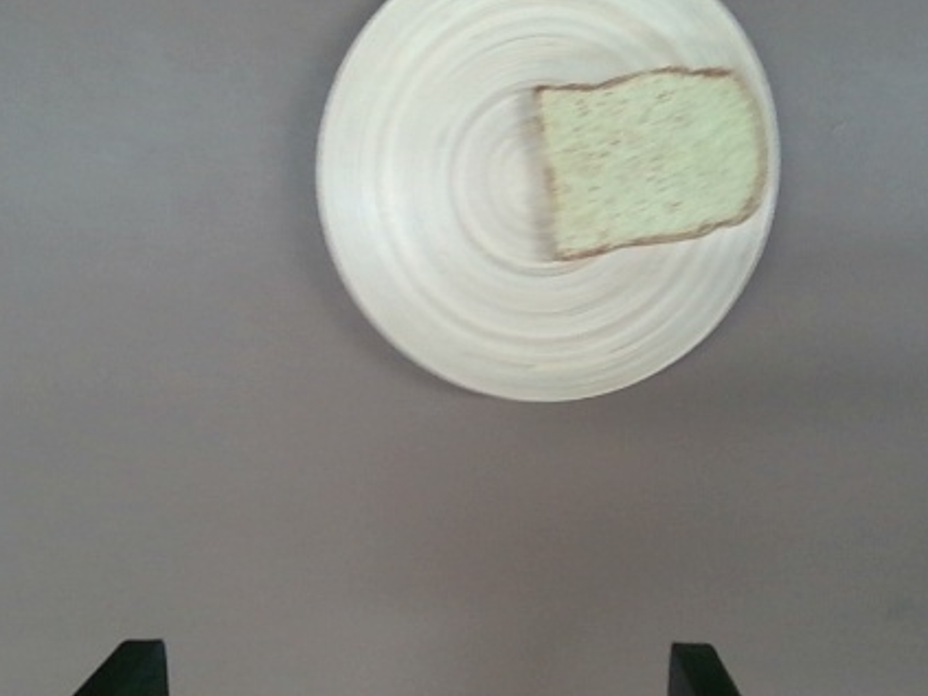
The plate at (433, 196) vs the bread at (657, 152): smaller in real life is the bread.
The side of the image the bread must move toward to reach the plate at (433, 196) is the left.
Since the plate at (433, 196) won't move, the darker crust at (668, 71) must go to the left in the image to meet it.
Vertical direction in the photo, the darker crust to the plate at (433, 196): down.
